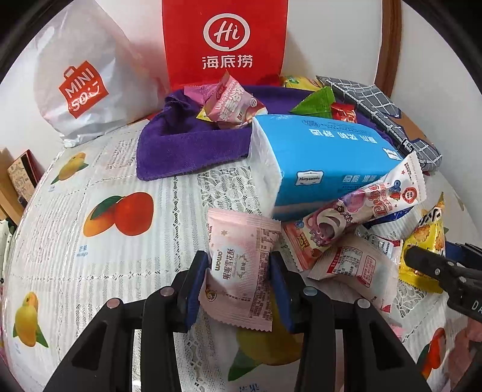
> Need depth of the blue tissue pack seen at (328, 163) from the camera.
Maybe 110 mm.
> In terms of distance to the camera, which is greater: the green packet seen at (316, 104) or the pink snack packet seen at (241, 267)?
My answer is the green packet.
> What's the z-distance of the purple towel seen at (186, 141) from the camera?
About 165 mm from the camera.
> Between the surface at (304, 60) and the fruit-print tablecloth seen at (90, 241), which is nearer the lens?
I'd say the fruit-print tablecloth seen at (90, 241).
